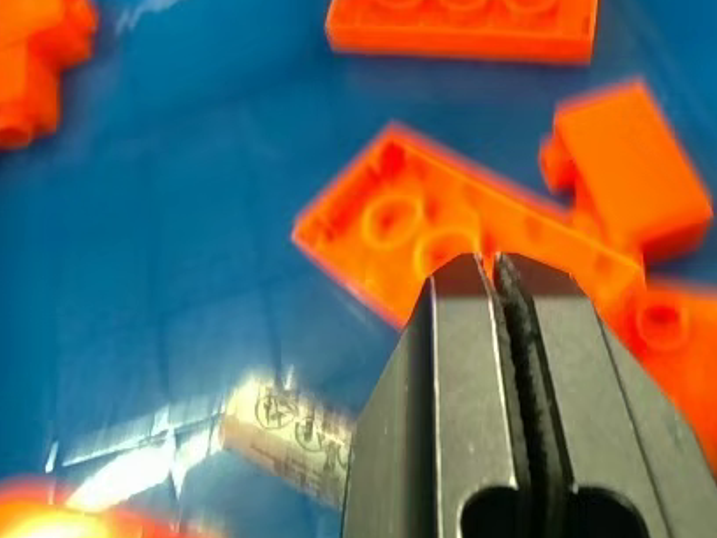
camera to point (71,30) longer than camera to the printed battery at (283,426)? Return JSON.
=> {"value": true}
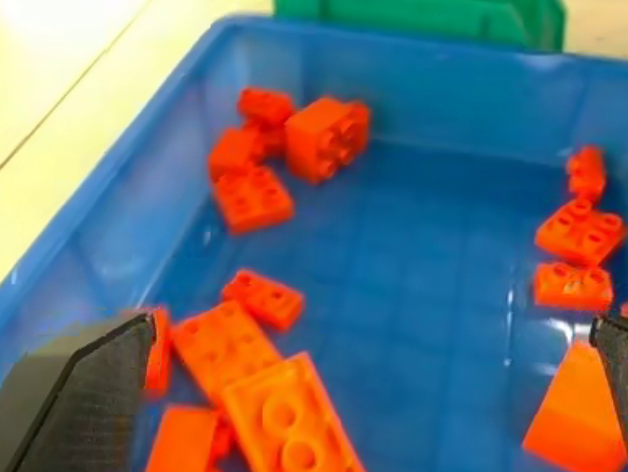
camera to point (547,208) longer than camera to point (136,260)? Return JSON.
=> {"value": true}
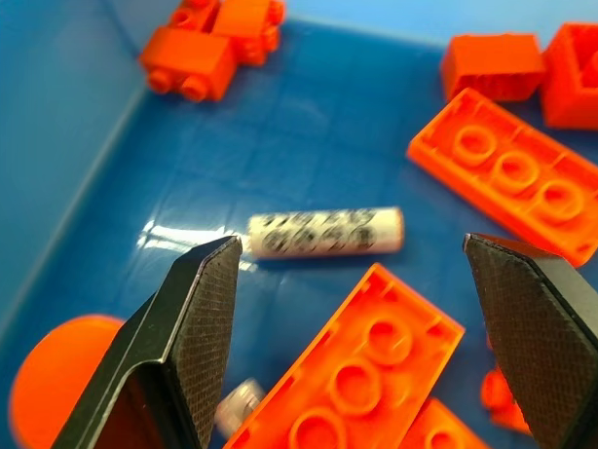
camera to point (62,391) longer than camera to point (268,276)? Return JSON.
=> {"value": false}
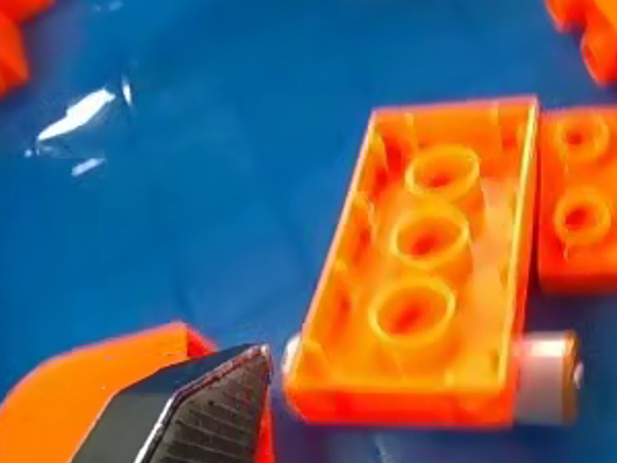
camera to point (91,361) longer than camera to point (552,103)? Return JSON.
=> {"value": false}
